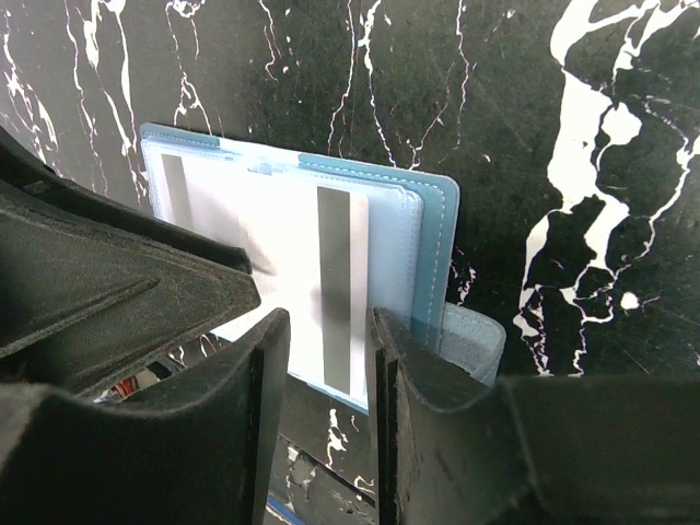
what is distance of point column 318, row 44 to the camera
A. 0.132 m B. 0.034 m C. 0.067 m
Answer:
A
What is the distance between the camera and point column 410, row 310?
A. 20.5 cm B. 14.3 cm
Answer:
B
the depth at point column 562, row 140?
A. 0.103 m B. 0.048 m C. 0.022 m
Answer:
A
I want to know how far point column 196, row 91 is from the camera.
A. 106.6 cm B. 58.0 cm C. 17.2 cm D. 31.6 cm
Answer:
C
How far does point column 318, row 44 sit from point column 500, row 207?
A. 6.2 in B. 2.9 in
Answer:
B
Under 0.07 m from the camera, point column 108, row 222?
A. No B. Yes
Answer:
A
